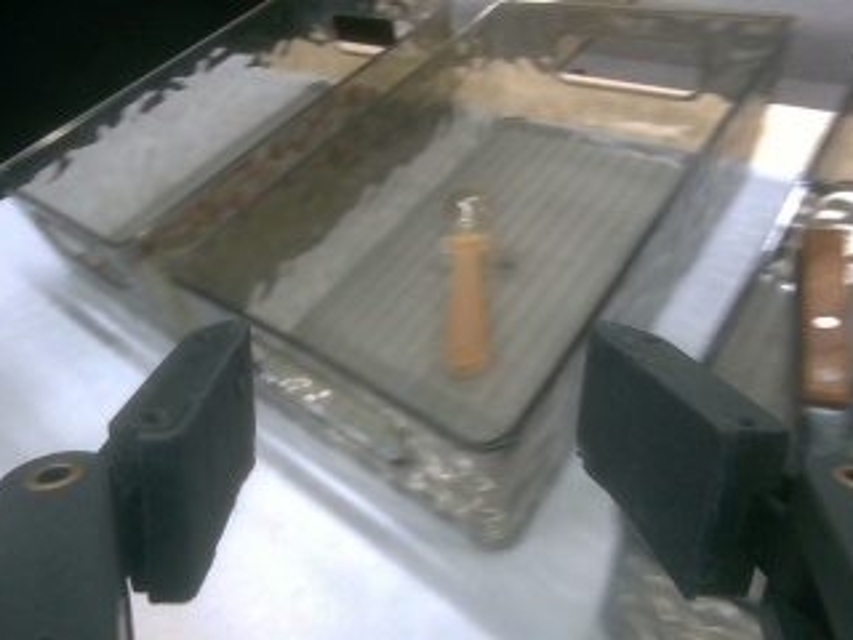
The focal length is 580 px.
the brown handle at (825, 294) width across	2 centimetres
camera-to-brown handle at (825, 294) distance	24 centimetres
